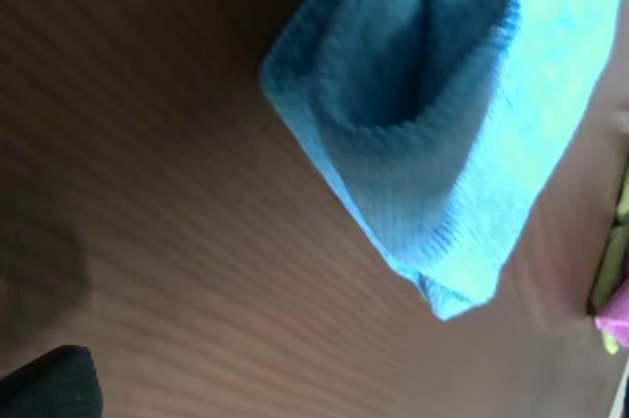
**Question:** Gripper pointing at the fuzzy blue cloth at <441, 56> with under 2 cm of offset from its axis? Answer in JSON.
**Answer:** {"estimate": false}

